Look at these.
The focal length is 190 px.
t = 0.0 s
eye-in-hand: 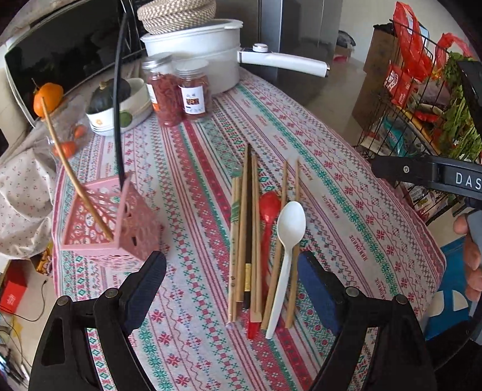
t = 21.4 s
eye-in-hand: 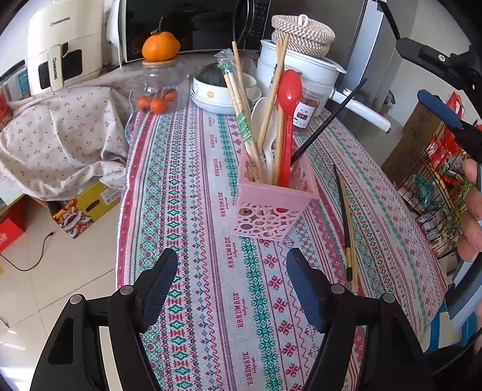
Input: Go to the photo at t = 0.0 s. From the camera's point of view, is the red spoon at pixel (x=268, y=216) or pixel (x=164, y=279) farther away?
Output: That would be the red spoon at pixel (x=268, y=216).
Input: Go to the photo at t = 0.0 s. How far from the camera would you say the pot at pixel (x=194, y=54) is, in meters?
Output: The depth is 0.293 m.
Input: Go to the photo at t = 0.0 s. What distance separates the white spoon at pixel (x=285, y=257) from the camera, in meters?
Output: Looks like 0.205 m.
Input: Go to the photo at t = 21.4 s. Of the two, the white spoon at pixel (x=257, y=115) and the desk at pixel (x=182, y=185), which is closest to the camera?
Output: The white spoon, by the look of it.
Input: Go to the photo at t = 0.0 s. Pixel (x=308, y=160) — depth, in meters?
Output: It's roughly 0.302 m from the lens.
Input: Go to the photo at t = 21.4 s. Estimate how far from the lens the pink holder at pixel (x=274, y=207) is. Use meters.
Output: 0.189 m, roughly.
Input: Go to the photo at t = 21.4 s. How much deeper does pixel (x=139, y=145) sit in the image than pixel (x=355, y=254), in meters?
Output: By about 0.065 m.
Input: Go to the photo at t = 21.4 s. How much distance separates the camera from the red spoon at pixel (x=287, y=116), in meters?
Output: Around 0.181 m.
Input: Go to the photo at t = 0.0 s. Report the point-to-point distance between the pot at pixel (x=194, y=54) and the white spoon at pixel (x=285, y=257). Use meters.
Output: About 0.384 m apart.
